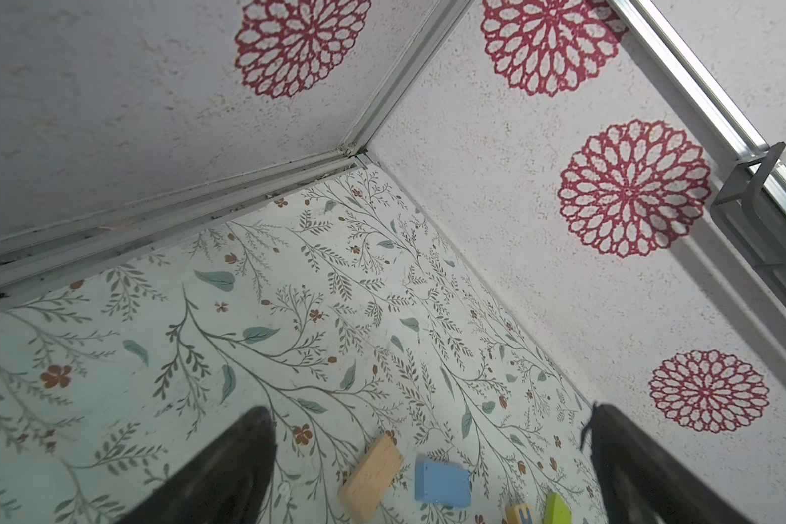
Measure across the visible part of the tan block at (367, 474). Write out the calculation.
True size ≈ 3.6 cm
Endpoints: (355, 467), (389, 488)
Size in the image = √((389 − 355)² + (488 − 467)²) = 40 px
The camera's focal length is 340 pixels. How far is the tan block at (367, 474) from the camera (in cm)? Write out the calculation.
Depth = focal length × true size / size in the image = 340 × 3.6 / 40 = 30.6 cm
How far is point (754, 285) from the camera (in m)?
0.517
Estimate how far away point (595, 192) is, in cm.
55.2
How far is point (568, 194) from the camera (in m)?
0.566
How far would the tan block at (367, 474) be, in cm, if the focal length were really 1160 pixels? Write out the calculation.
Depth = focal length × true size / size in the image = 1160 × 3.6 / 40 = 104.4 cm
